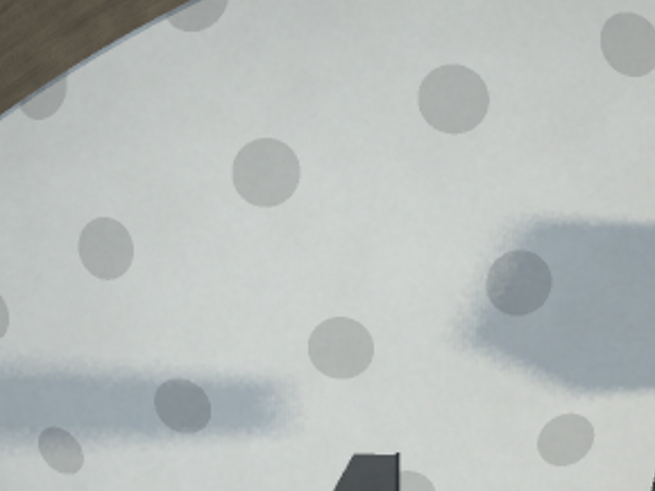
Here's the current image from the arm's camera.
What is the direct line distance between point [640, 238] and point [128, 381], in centimeters? A rough figure will do.
roughly 13 centimeters
If I'm looking through this camera, how far away is point [456, 381], in centimeters? A rough figure will do.
roughly 13 centimeters
From where this photo was taken, how far away is point [640, 238], in centimeters? A rough figure will do.
roughly 12 centimeters
